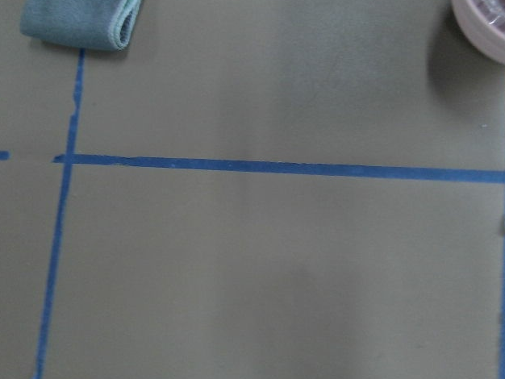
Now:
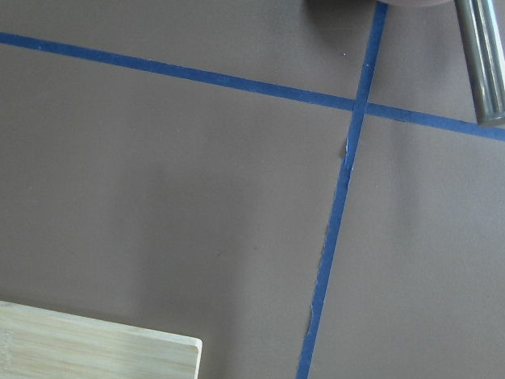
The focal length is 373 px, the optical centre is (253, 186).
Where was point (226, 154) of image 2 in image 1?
[371, 246]
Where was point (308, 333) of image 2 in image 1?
out of view
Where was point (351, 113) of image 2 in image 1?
[504, 185]
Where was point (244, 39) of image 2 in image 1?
[371, 128]
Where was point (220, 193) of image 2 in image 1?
[372, 289]
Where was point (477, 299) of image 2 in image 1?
out of view
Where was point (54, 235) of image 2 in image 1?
[205, 348]
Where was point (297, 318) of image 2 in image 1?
out of view
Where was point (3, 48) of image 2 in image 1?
[140, 171]
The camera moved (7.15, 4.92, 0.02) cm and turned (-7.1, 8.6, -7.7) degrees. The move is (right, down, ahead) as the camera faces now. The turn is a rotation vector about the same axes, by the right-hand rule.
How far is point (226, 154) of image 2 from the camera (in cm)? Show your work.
Same point in image 1: (371, 246)
Lens distortion: small
Without the rotation = (371, 246) rotated by (7.1, -8.6, 7.7) degrees = (305, 209)
Disparity in x = 305 - 226 = 79 px
Pixels from centre = 305 - 253 = 52 px
Depth = (focal length * move right - pixels from centre * move ahead) / disparity = (373 * 7.15 - 52 * 0.02) / 79 = (2666.95 - 1.04) / 79 = 2665.91 / 79 = 33.7 cm
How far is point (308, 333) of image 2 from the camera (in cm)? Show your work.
Same point in image 1: out of view, so can't triangulate
Estimated depth ≈ 33.3 cm
